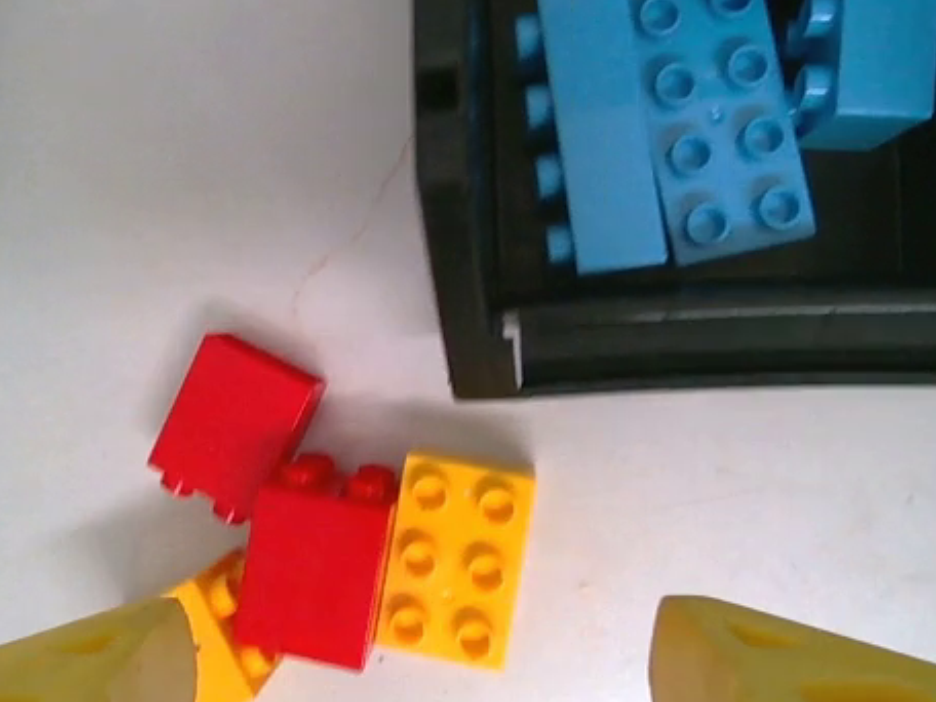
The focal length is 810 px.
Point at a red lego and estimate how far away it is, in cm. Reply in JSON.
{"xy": [245, 407], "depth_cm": 20.4}
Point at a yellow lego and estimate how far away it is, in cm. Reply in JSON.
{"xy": [462, 514], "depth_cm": 19.2}
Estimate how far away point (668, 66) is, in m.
0.179
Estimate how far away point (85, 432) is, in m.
0.227
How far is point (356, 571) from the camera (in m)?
0.184
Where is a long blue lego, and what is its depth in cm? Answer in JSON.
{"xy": [865, 33], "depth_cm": 16.7}
